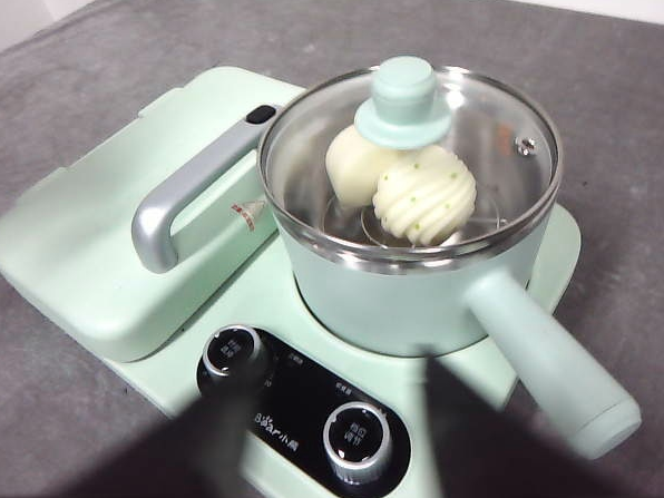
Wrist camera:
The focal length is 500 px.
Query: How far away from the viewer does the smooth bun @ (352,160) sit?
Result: It's about 300 mm away.
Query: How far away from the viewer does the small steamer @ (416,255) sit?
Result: It's about 223 mm away.
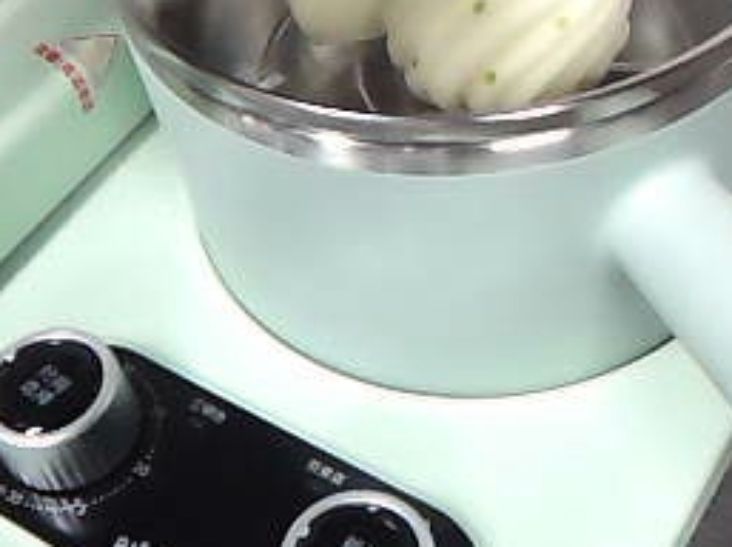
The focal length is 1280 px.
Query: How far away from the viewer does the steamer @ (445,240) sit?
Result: It's about 258 mm away.
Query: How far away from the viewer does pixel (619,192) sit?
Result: It's about 251 mm away.
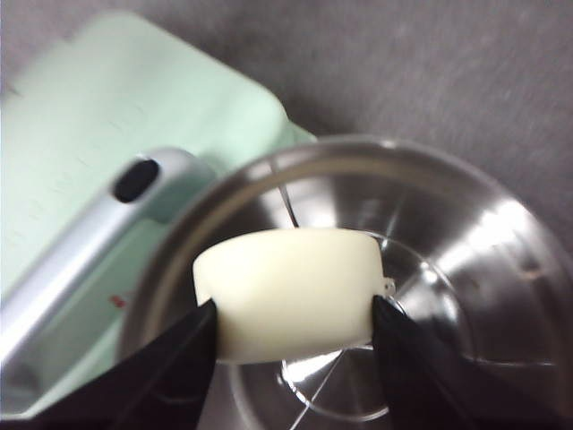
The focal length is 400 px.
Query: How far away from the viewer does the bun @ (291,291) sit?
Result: It's about 101 mm away.
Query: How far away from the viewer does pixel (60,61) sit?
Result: It's about 261 mm away.
